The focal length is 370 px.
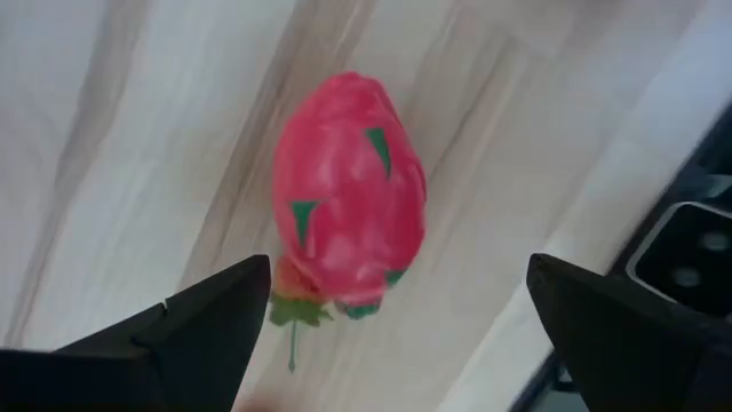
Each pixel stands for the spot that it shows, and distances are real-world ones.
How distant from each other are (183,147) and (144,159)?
14 millimetres

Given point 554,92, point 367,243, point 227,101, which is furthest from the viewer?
point 554,92

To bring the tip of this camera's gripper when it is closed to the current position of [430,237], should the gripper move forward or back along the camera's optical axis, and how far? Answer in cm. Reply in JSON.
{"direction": "forward", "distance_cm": 4.8}

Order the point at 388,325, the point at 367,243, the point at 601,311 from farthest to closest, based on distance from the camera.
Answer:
1. the point at 388,325
2. the point at 367,243
3. the point at 601,311

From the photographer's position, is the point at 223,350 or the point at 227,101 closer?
the point at 223,350

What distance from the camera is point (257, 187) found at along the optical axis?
13.5 cm

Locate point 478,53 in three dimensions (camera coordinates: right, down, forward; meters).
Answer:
(0.040, -0.057, 0.136)

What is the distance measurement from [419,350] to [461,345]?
22mm

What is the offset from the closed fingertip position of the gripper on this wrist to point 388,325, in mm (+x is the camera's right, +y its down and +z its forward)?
(-1, 34, 58)

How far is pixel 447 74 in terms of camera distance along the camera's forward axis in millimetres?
136

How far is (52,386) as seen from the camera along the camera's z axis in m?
0.042

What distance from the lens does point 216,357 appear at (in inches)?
3.06

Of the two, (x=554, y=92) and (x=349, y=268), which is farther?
(x=554, y=92)

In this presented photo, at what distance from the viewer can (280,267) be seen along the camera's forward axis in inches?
5.73

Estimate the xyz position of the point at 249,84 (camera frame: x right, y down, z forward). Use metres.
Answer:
(-0.040, -0.042, 0.123)

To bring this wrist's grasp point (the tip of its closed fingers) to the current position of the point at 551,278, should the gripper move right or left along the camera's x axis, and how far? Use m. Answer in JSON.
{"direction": "right", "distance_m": 0.037}

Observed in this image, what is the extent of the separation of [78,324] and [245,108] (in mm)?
104

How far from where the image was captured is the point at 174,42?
0.115 m

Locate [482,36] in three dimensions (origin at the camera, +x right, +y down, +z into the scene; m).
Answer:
(0.041, -0.063, 0.134)

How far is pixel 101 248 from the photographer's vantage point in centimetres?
13.1

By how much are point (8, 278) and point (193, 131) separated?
0.084 metres

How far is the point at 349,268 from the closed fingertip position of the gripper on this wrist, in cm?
1.7

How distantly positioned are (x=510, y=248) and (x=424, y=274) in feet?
0.136

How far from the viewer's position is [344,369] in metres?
0.171

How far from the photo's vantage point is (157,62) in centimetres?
11.6

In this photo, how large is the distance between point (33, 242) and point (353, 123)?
119mm

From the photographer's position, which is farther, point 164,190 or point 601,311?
point 164,190
